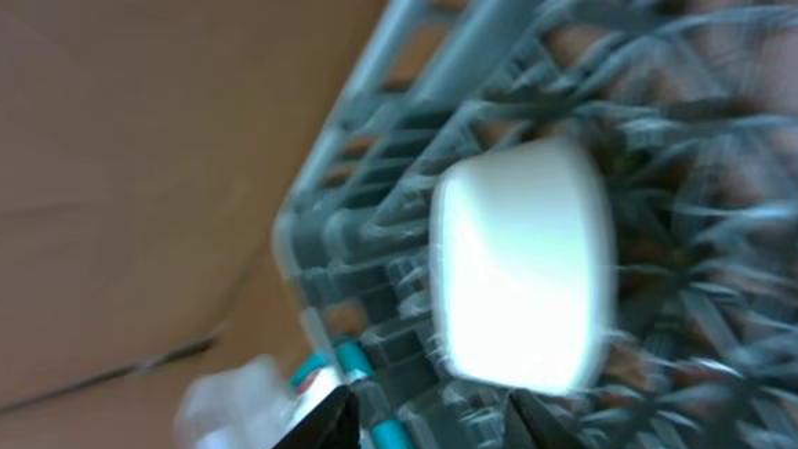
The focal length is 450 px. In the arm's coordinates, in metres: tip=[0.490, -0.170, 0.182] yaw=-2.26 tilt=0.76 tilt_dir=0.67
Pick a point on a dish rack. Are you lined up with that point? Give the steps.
Dish rack: at (726, 330)
Where the gripper would land if it went straight down: (603, 295)
Error right in the image ≈ 0.027 m
Error up in the image ≈ -0.036 m
Image right, in the arm's axes = (cos(yaw), sin(yaw)) = (cos(-2.26), sin(-2.26)) = (-0.636, -0.772)
Image up, in the arm's axes = (-sin(yaw), cos(yaw)) = (0.772, -0.636)
Move = error right × image right + error up × image up = 0.027 × (-0.636, -0.772) + (-0.036) × (0.772, -0.636) = (-0.045, 0.002) m
New position = tip + move = (0.490, -0.170) + (-0.045, 0.002) = (0.445, -0.168) m
Distance to move = √((-0.045)² + 0.002²) = 0.045 m
Lined up (within 0.02 m)? 0.045 ≥ 0.02, so no
